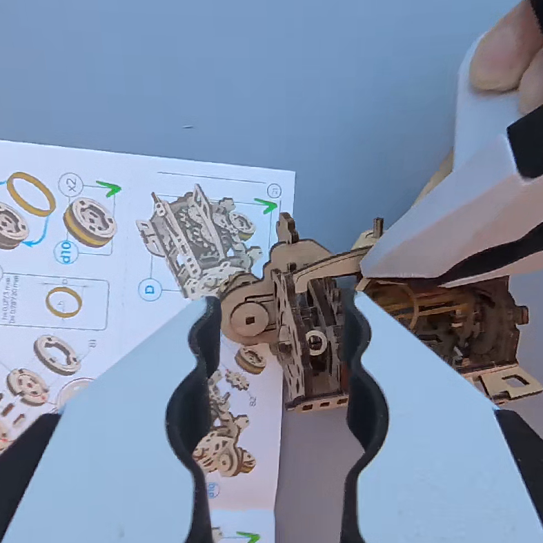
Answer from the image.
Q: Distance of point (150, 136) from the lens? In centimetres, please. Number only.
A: 25.0
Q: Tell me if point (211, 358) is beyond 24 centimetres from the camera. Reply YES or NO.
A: NO.
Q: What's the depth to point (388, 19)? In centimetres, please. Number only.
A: 27.1
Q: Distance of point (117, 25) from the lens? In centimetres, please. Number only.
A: 25.4
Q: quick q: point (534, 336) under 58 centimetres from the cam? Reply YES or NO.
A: YES.
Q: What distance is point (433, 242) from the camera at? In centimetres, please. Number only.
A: 15.5
